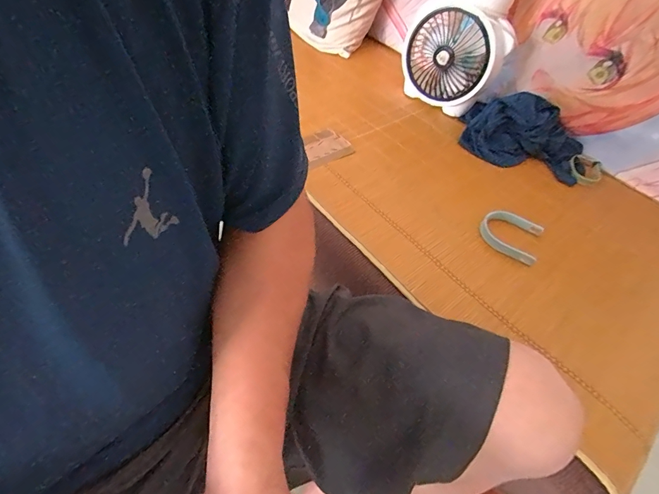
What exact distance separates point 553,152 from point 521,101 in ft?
0.423

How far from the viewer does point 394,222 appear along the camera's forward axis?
24.82 inches

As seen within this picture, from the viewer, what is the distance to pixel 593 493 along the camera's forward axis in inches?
16.69

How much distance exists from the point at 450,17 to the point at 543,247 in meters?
0.525

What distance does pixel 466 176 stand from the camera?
76.8 centimetres

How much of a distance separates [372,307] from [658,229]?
0.611 meters

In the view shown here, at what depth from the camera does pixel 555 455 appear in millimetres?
325

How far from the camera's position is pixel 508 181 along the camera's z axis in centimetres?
76.2

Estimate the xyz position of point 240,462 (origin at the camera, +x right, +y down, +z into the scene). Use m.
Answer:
(-0.059, 0.143, 0.247)

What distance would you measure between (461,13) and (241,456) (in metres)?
0.880

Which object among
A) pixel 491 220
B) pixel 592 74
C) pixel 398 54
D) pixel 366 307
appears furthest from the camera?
pixel 398 54

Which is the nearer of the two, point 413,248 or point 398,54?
point 413,248

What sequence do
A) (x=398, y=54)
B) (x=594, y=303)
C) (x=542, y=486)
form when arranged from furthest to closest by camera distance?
(x=398, y=54)
(x=594, y=303)
(x=542, y=486)

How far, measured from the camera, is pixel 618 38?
0.701 meters

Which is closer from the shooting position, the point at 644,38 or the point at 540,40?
the point at 644,38

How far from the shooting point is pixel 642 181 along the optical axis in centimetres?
76.0

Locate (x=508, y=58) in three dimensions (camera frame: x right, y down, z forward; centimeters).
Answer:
(40.8, -43.1, 85.2)

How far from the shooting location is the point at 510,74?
3.022 feet

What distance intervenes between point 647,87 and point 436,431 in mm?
747

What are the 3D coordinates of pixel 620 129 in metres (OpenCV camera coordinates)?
(0.575, -0.232, 0.750)

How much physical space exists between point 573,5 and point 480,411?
0.827 metres

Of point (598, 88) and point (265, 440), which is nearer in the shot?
point (265, 440)

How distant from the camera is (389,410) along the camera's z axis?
35.7 centimetres
